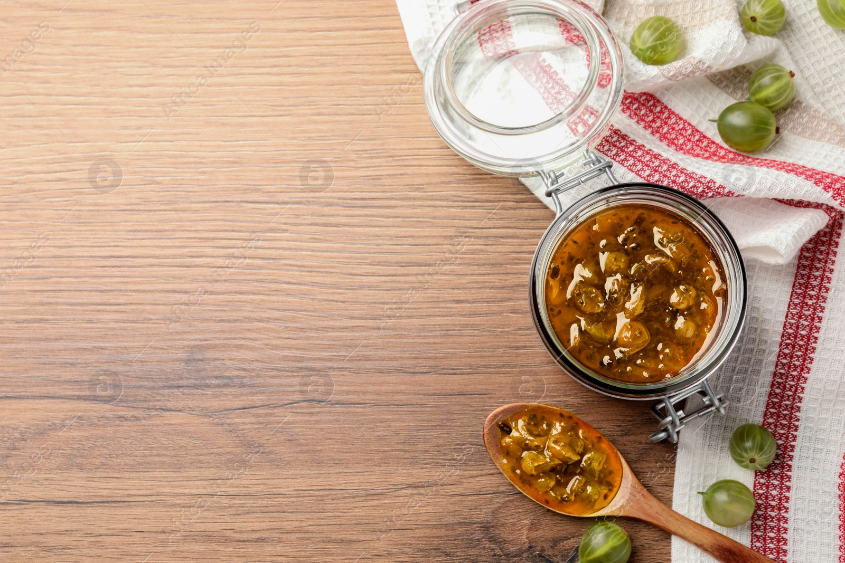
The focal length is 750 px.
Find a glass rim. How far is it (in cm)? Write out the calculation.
Position in the image: (722, 250)
Endpoints: (541, 240), (739, 336)
Apparent size = √((739 − 541)² + (336 − 240)²) = 220 px
Actual size ≈ 9.2 cm
Distance = focal length × actual size / apparent size = 750 × 9.2 / 220 = 31.4 cm
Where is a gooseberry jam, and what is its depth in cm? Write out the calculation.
Position in the image: (635, 293)
Endpoints: (552, 259), (717, 325)
Apparent size = √((717 − 552)² + (325 − 259)²) = 178 px
Actual size ≈ 7.4 cm
Distance = focal length × actual size / apparent size = 750 × 7.4 / 178 = 31.2 cm
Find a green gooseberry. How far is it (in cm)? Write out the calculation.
Position in the image: (747, 126)
Endpoints: (711, 120), (778, 132)
Apparent size = √((778 − 711)² + (132 − 120)²) = 68 px
Actual size ≈ 3.0 cm
Distance = focal length × actual size / apparent size = 750 × 3.0 / 68 = 33.1 cm
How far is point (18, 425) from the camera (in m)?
0.364
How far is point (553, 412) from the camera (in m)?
0.337
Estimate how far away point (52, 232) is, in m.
0.366
